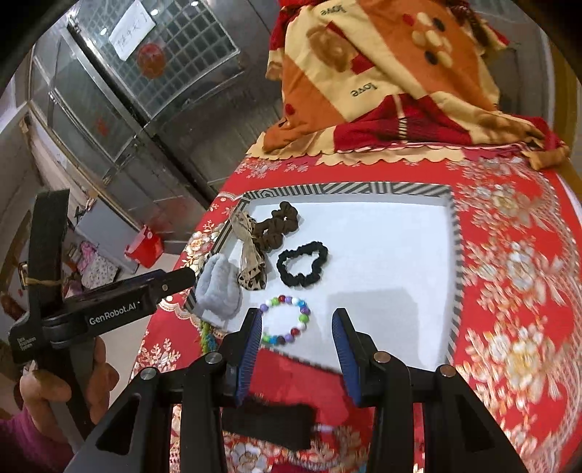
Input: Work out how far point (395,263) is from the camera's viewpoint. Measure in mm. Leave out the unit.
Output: 238
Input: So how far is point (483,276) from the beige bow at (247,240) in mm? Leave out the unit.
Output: 306
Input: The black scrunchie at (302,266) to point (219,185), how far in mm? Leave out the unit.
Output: 1051
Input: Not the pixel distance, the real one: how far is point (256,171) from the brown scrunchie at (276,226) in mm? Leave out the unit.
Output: 245
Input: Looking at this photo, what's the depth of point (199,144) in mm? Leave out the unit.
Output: 901
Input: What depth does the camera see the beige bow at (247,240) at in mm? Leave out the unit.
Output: 310
